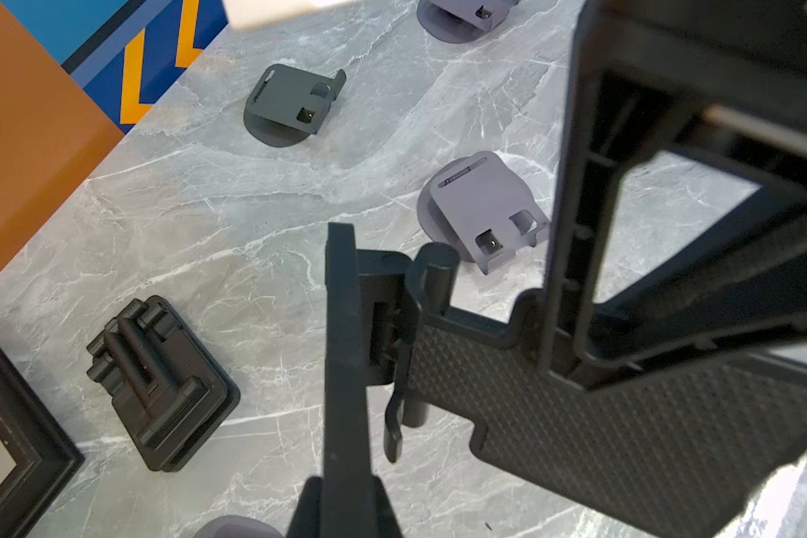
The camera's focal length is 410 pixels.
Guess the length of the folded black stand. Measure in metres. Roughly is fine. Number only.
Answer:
0.11
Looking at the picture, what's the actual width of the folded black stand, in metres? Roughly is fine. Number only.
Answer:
0.07
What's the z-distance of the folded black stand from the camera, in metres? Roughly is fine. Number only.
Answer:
0.28
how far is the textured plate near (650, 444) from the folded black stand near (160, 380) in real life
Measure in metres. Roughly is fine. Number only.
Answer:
0.27
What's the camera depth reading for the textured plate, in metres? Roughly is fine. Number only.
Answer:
0.10
